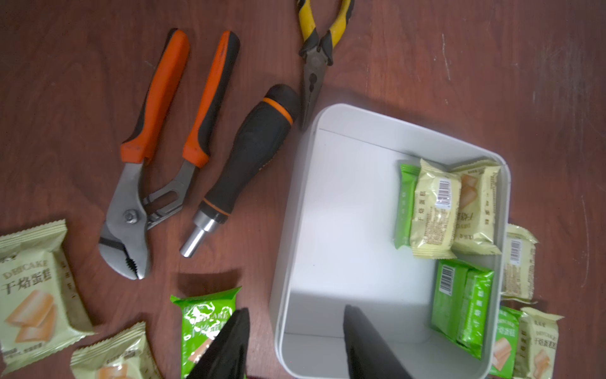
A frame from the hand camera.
- Turned upside down by a half turn, would the image show the pale yellow packet near x=438, y=184 in its right half?
- no
- When the gripper slides sideways to push the green packet near x=409, y=170, which side of the gripper leads, left or right, from the camera's view?
- right
- Which word wrongly describes where the black screwdriver handle near x=264, y=130 is relative to the pale yellow packet near x=438, y=184, left or right?
- right
